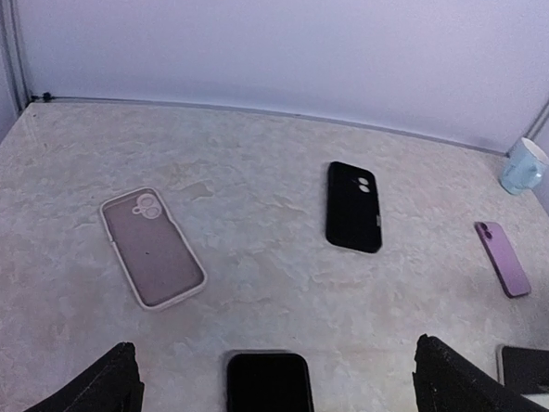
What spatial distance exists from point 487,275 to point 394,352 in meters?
0.228

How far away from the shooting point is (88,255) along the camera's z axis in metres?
0.315

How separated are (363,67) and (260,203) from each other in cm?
32.6

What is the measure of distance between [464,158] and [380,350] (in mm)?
515

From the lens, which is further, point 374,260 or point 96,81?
point 96,81

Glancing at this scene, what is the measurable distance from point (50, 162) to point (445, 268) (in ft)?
1.889

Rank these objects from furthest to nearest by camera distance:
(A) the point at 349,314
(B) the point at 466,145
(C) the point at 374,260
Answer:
(B) the point at 466,145 → (C) the point at 374,260 → (A) the point at 349,314

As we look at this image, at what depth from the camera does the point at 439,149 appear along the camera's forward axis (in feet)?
2.067

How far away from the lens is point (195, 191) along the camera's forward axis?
410mm

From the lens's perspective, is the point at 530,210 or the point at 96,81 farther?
the point at 530,210

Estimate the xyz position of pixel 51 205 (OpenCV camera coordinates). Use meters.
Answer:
(-0.276, 0.001, 0.342)

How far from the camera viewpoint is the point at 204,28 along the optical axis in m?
0.452

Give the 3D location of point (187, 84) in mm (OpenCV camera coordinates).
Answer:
(-150, -209, 527)

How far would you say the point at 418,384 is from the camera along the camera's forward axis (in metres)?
0.090

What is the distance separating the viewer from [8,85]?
16.24 inches

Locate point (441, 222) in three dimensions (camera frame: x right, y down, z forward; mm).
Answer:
(268, 27, 479)

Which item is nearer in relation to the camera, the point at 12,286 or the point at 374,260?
the point at 12,286

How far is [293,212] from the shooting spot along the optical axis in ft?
1.390

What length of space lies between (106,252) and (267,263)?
0.593 feet

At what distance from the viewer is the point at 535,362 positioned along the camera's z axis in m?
0.323

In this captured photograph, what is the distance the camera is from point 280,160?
486 millimetres

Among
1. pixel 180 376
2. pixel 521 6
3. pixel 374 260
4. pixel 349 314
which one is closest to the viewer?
pixel 180 376

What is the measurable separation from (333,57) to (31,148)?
51.2 centimetres
